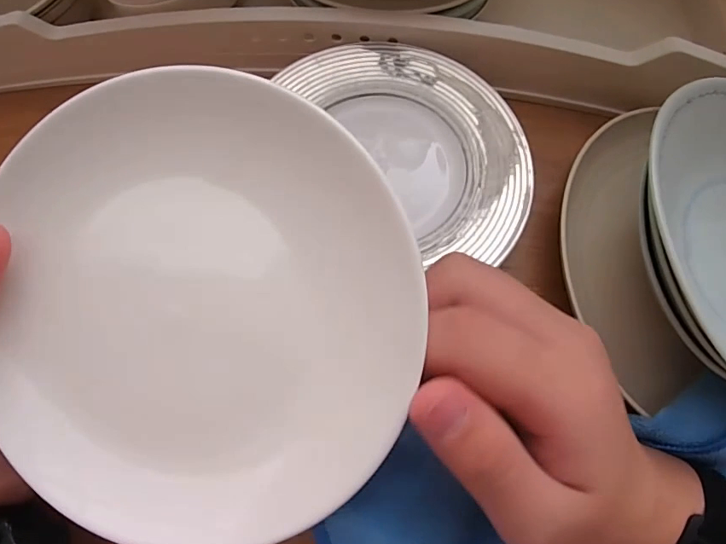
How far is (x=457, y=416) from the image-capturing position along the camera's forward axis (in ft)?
0.478

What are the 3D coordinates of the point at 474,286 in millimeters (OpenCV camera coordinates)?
(37, 4, 172)

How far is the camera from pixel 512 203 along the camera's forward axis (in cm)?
24.9

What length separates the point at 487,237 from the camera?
0.796 ft

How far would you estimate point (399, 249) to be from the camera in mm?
147

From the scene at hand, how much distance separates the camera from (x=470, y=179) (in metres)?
0.253

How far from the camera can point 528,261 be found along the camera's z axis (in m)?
0.281

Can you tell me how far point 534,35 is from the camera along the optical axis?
0.855ft

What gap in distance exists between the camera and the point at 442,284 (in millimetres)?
170

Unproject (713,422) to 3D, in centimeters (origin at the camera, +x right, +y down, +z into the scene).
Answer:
(17.5, 7.0, 21.0)

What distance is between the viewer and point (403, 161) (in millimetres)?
257
